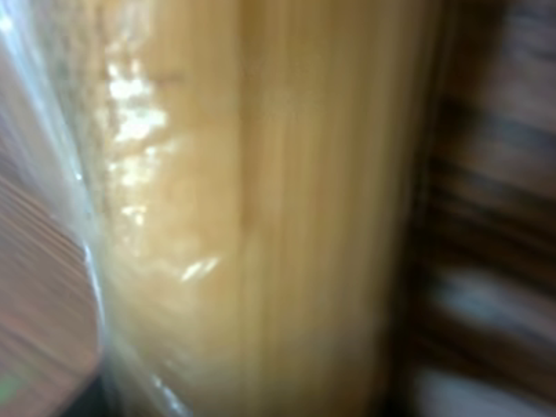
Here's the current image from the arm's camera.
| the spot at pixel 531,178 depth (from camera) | 7 cm |
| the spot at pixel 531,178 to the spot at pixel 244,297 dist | 5 cm |
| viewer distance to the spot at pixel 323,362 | 8 cm |
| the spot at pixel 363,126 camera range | 7 cm |
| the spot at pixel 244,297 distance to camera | 7 cm |
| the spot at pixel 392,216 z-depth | 8 cm |
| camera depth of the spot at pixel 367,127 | 7 cm |
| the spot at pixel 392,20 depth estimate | 6 cm |
